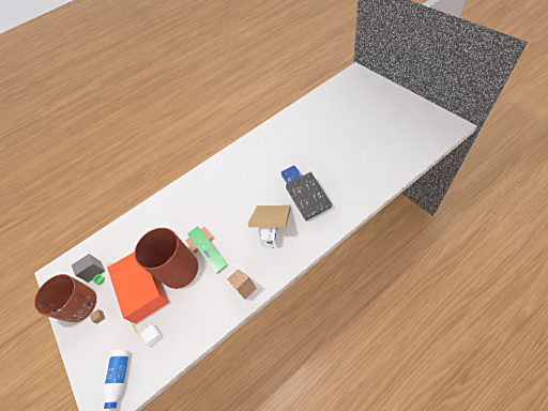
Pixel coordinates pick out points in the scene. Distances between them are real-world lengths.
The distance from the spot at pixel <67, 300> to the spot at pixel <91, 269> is 5.0 inches.
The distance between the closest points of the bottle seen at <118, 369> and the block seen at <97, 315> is 4.7 inches.
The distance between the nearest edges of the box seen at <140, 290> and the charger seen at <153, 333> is 1.2 inches.
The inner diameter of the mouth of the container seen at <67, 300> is 4.5 inches.
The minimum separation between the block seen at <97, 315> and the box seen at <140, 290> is 3.0 inches.
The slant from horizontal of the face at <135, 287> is 0 deg.
